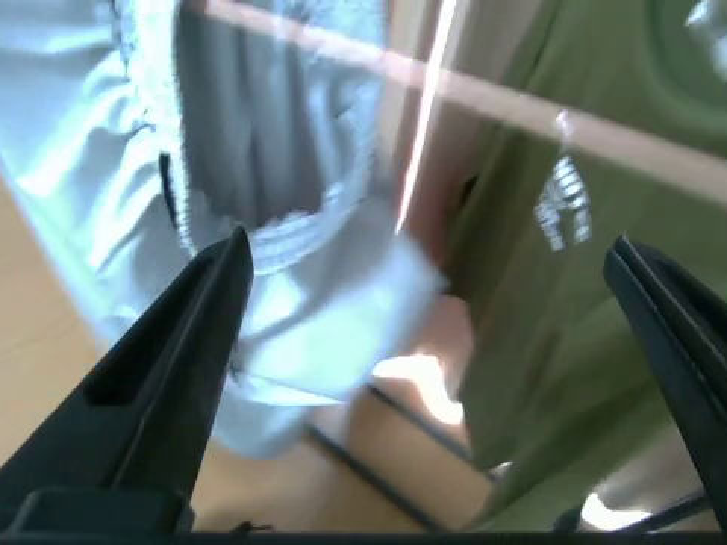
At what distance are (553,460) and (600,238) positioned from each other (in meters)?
0.192

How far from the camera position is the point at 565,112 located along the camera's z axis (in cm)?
45.0

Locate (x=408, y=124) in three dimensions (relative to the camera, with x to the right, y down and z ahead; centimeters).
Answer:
(6.5, -21.5, 71.3)

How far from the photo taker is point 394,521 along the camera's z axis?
97.4cm

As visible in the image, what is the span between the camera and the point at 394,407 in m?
1.111

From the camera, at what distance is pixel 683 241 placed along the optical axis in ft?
0.927

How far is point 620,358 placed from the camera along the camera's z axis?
1.072 ft

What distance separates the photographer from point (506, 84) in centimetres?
58.3

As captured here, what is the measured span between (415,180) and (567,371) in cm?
44.6

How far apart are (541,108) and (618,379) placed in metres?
0.299

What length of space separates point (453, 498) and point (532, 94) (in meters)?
0.816

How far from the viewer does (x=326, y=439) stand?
106.0 centimetres

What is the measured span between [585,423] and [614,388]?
4.7 centimetres

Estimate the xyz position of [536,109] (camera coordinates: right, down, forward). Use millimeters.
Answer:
(183, -172, 508)

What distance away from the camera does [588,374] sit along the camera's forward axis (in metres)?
0.356

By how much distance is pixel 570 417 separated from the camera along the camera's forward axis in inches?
14.95

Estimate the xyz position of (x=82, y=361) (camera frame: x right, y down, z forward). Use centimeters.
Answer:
(-61.7, 19.5, 111.7)
